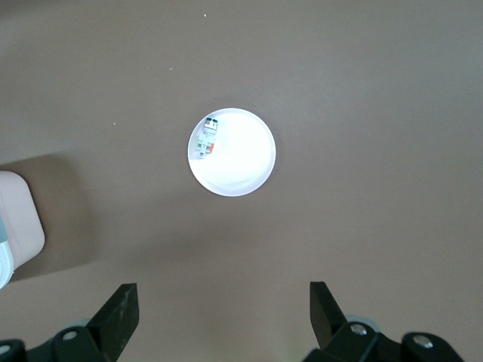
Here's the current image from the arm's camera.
Planning a pinch grasp: is the white plate seen at 240,162 narrower than the 9 centimeters finger gap?

no

Along the viewing direction, how far away is the white plate seen at 240,162?

62.7 centimeters or so.

